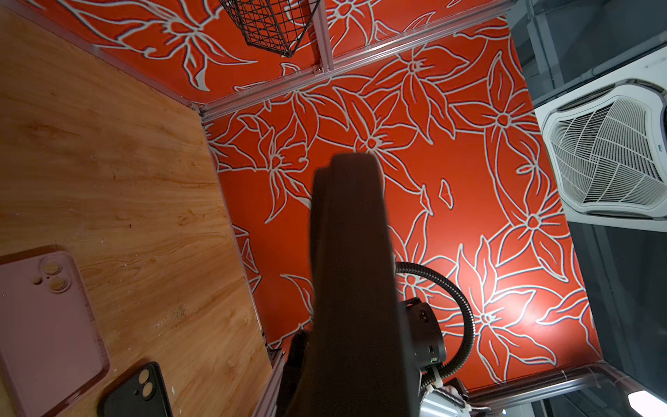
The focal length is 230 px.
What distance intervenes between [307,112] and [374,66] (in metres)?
0.238

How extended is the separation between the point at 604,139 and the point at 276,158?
2119mm

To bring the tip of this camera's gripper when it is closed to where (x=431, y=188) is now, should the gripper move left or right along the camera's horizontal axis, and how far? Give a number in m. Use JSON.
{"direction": "right", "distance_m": 0.279}

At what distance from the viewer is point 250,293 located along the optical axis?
65.6 centimetres

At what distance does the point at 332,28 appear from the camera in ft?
1.849

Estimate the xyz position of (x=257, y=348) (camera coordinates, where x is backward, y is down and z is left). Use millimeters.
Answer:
(-612, 361, 212)

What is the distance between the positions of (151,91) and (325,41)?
0.394m

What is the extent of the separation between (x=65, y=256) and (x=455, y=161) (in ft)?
2.660

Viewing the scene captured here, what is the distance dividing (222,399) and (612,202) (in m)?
2.428

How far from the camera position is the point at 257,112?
2.393 feet

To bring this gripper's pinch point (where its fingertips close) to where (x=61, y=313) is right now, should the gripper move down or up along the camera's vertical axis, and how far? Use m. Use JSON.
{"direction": "down", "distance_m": 0.067}

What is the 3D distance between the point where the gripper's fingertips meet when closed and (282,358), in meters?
0.778

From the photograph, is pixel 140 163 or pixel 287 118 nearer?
pixel 140 163

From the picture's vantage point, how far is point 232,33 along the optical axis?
19.24 inches

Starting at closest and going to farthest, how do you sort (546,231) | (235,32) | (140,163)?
(140,163)
(235,32)
(546,231)

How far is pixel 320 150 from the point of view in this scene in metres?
0.721

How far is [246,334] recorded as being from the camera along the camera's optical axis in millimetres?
583

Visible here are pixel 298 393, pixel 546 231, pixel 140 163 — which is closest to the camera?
pixel 298 393

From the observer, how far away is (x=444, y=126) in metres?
0.697

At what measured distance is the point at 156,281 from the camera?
0.385 meters

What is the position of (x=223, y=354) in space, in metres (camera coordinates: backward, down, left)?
(-0.485, 0.298, 0.240)

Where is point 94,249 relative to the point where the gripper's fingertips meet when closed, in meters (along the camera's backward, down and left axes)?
(-0.217, 0.010, 0.325)

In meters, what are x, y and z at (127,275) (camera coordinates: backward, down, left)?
(-0.343, 0.103, 0.310)

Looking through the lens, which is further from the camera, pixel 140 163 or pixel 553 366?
pixel 553 366

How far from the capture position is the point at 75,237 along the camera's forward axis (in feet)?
0.963

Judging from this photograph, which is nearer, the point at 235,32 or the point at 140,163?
the point at 140,163

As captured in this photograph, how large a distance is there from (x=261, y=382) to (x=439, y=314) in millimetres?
529
